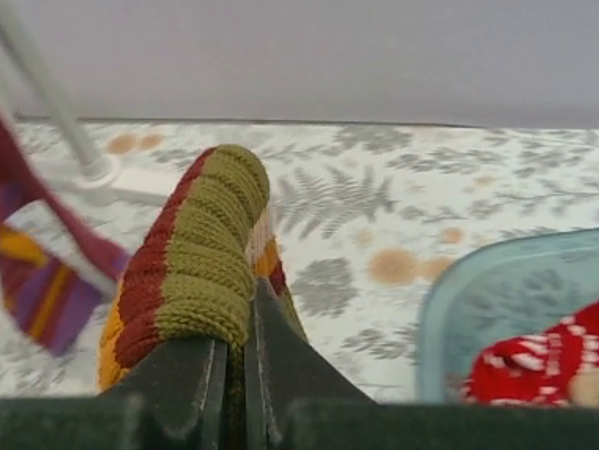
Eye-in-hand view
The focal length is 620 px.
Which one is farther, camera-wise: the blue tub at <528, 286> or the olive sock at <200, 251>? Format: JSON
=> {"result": "blue tub"}
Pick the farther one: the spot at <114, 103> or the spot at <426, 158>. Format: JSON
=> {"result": "spot at <114, 103>"}
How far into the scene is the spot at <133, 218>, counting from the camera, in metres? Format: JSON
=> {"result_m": 0.647}
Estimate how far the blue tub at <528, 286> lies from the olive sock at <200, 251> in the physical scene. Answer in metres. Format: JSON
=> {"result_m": 0.425}
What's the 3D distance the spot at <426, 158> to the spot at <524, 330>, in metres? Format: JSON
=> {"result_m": 0.205}
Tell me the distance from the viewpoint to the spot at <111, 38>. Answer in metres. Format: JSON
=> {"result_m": 0.715}
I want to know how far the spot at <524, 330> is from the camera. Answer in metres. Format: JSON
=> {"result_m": 0.468}
